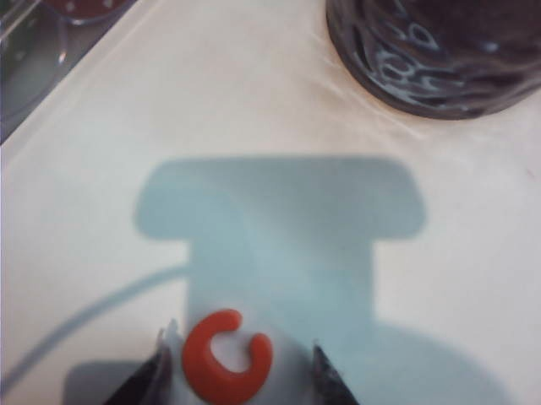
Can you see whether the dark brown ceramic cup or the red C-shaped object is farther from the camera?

the red C-shaped object

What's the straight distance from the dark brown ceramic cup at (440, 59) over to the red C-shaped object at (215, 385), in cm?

around 9.9 centimeters

